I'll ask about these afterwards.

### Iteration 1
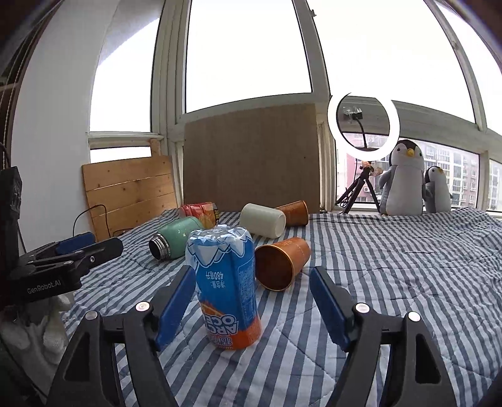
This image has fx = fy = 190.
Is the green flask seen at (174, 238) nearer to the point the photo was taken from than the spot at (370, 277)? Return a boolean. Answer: False
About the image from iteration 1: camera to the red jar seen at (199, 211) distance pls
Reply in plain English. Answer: The red jar seen at (199, 211) is at a depth of 50.7 centimetres.
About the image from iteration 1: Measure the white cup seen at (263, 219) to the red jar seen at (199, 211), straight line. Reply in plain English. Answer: The distance separating the white cup seen at (263, 219) and the red jar seen at (199, 211) is roughly 17.9 centimetres.

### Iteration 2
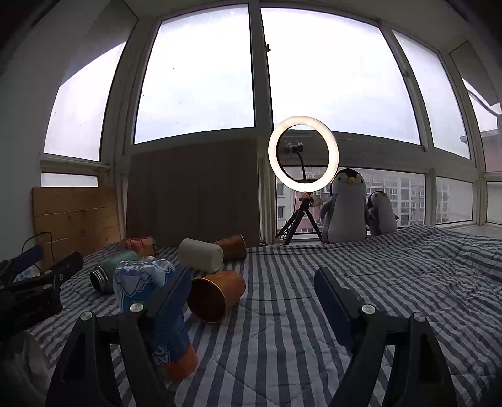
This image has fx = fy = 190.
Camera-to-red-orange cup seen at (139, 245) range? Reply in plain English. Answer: The distance between the lens and the red-orange cup seen at (139, 245) is 44.4 centimetres.
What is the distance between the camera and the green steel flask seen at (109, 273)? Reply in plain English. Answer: From where the picture was taken, the green steel flask seen at (109, 273) is about 29.2 centimetres away.
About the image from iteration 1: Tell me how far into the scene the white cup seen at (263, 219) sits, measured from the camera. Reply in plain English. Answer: The white cup seen at (263, 219) has a depth from the camera of 45.3 centimetres.
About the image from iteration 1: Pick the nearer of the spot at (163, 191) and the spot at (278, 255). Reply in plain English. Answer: From the camera's viewpoint, the closer of the spot at (163, 191) and the spot at (278, 255) is the spot at (278, 255).
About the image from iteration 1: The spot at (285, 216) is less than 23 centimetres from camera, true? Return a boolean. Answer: False
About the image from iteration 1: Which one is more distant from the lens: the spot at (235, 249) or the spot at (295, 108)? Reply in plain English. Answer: Of the spot at (235, 249) and the spot at (295, 108), the one sitting further away is the spot at (295, 108).
